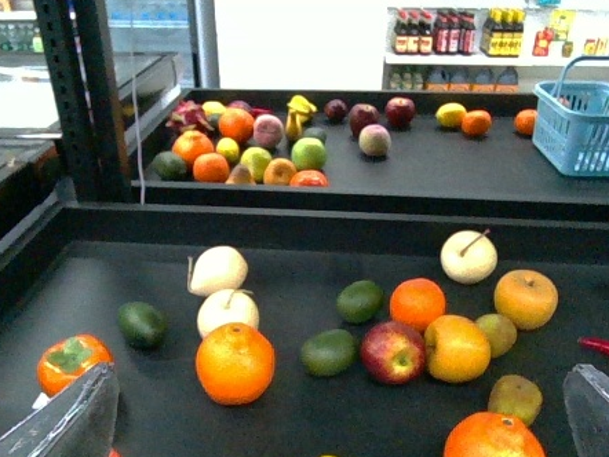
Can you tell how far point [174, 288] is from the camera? 89.3 cm from the camera.
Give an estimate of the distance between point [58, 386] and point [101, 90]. 53.8 cm or so.
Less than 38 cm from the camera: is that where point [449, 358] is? No.
